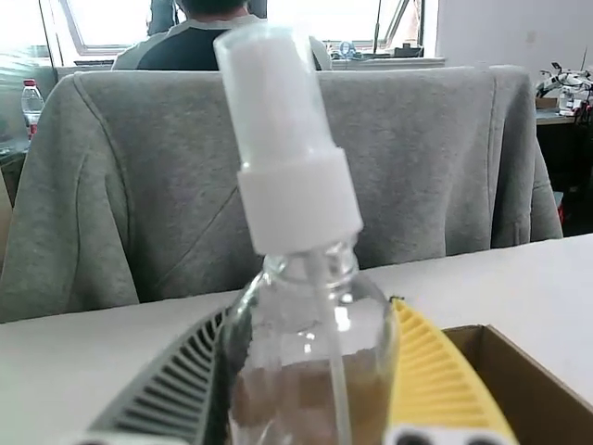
Input: What's the range from the camera to the spot at 471,387?
Output: 11.5 cm.
Input: Compute the depth of the spot at 550,308 in camera coordinates.
Output: 37.1 cm.
Input: Quick one: depth of the capped bottle at 306,371?
Output: 12.6 cm.
Input: Judging from the image, how far is the capped bottle at 306,371 from the spot at 471,387?
Output: 4.6 cm.
Input: Quick check: how far is the spot at 34,424 from the spot at 11,425?
Output: 1.5 cm.
